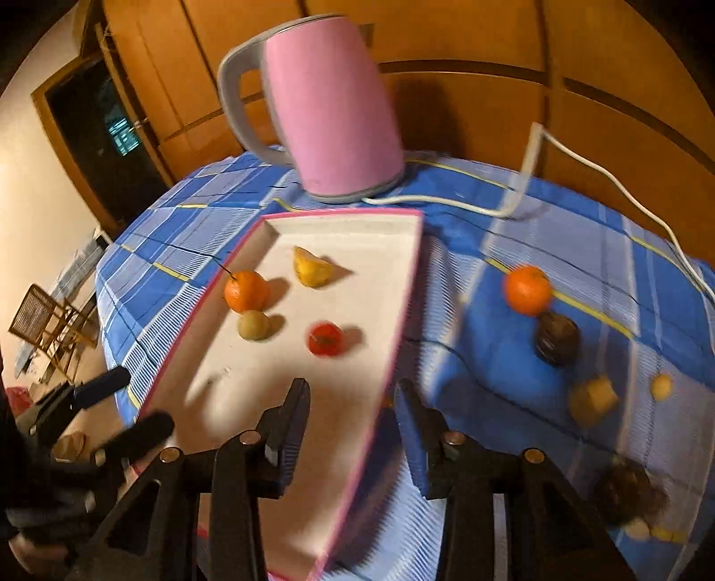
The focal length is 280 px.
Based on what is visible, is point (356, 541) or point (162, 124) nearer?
point (356, 541)

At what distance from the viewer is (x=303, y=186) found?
1.110 feet

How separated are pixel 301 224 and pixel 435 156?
0.232 m

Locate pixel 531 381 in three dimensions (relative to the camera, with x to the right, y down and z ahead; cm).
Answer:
(12.5, 4.8, 15.8)

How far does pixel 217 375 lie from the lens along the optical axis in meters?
0.212

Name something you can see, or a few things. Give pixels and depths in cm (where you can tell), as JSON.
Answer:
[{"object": "brown hairy fruit", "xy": [630, 492]}, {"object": "pink kettle", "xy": [331, 103], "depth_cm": 22.7}, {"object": "chair", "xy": [49, 331]}, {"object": "dark round fruit", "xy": [557, 338], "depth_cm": 15.1}, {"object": "pink-rimmed white tray", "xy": [409, 286], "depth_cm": 19.0}, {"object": "small brown fruit", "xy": [254, 325], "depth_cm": 21.2}]

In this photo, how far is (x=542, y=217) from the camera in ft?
0.807

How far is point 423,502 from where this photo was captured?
0.127 m

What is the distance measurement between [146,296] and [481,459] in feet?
1.458

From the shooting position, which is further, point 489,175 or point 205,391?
point 489,175

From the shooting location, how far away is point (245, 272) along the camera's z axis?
23.1cm

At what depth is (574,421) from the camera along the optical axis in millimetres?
132

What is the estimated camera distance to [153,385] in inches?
7.36

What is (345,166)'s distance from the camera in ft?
0.936

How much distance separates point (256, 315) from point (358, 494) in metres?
0.154

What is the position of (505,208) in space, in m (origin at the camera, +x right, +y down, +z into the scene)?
(0.175, -0.119, 0.264)

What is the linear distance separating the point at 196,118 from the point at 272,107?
2.340 ft

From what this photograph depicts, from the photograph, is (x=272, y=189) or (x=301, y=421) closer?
(x=301, y=421)
